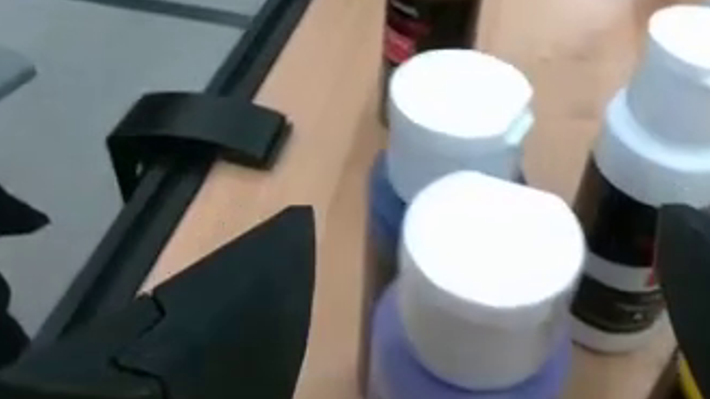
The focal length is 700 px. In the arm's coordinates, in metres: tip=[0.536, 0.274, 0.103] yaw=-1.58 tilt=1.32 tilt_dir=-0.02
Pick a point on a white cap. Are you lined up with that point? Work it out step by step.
White cap: pixel (490, 262)
Spot straight below the gripper: (482, 235)
Error right in the image: about 0.000 m
Error up in the image: about -0.010 m
Image right, in the arm's axes = (cos(yaw), sin(yaw)) = (cos(-1.58), sin(-1.58)) = (-0.009, -1.000)
Image up, in the arm's axes = (-sin(yaw), cos(yaw)) = (1.000, -0.009)
Move = error right * image right + error up * image up = 0.000 * (-0.009, -1.000) + (-0.010) * (1.000, -0.009) = (-0.010, 0.000) m
New position = tip + move = (0.536, 0.274) + (-0.010, 0.000) = (0.526, 0.274) m
Distance to move = sqrt((-0.010)^2 + 0.000^2) = 0.010 m
Lined up (within 0.02 m)? 0.010 < 0.02, so yes
